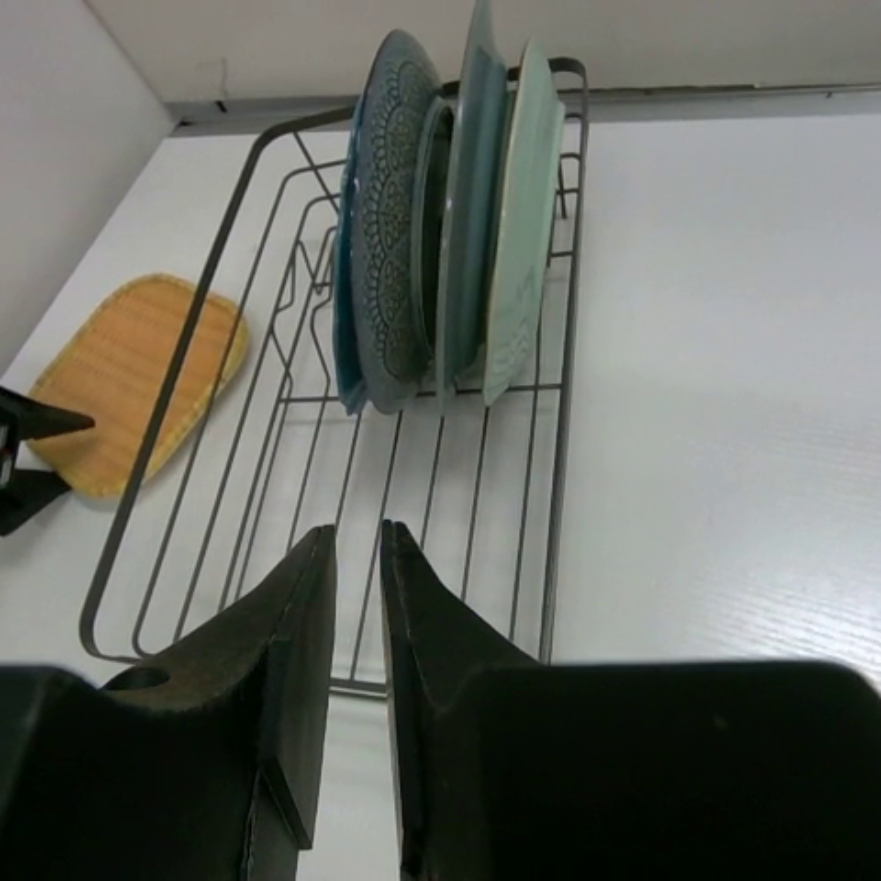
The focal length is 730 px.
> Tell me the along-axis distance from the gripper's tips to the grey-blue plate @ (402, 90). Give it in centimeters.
about 27.6 cm
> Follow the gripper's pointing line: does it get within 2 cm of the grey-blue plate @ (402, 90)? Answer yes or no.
no
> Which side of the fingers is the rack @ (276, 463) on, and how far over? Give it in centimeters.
7.2 cm to the left
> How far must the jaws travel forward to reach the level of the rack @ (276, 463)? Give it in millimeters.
about 250 mm
